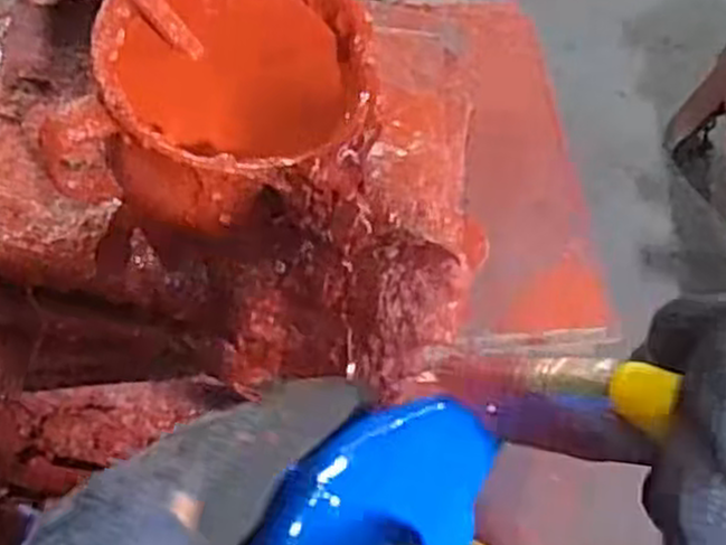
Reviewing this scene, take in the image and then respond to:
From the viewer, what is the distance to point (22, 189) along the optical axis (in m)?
0.494

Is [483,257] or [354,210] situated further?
[483,257]

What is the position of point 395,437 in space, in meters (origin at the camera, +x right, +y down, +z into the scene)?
(0.009, 0.048, 0.264)

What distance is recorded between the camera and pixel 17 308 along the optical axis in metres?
0.482

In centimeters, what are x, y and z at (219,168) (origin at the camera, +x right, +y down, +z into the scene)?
(-6.7, -4.9, 40.8)

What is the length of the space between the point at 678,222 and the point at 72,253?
763 millimetres

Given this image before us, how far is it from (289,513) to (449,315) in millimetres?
274

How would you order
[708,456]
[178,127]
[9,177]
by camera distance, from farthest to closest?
[9,177] → [178,127] → [708,456]

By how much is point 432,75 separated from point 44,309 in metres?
0.293

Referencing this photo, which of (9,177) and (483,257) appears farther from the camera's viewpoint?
(483,257)

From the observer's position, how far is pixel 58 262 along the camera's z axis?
1.525 feet

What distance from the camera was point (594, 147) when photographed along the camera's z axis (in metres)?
1.051

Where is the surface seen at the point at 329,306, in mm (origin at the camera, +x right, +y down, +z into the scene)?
(-19, 18, 468)

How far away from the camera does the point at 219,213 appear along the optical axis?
1.460 feet

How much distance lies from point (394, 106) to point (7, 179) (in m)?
0.244

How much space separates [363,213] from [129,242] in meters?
0.133

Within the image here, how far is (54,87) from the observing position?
531 millimetres

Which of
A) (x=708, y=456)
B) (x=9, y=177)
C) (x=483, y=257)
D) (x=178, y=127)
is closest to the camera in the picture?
(x=708, y=456)

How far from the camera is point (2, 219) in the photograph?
0.474m

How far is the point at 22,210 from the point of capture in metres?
0.482

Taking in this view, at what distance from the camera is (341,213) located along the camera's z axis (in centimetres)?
45.6

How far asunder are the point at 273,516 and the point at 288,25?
316mm
